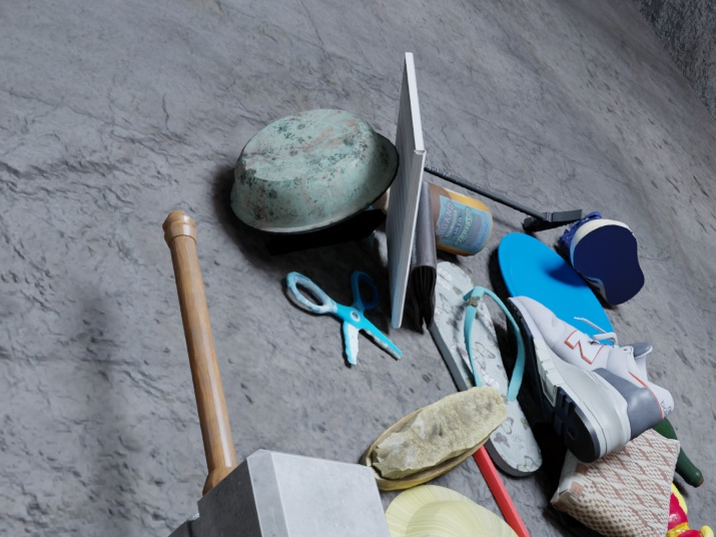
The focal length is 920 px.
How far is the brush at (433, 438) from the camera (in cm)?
80.6
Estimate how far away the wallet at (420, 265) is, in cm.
90.3
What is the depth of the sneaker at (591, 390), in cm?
98.0
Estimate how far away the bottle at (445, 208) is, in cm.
101.9
